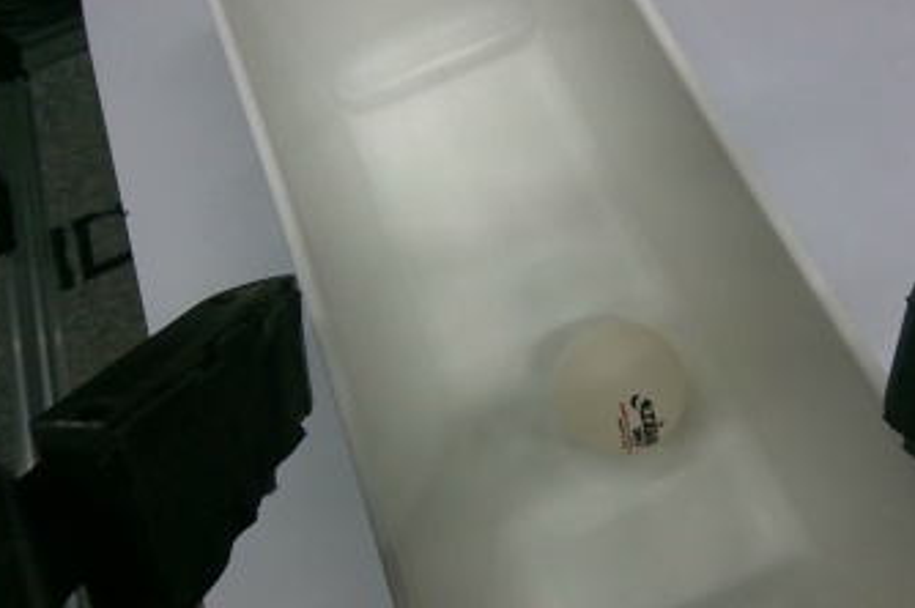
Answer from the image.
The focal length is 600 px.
Prompt: For a 9 centimeters opening, is the white ping-pong ball at x=623, y=384 narrow enough?
1) Yes
2) No
Response: 1) Yes

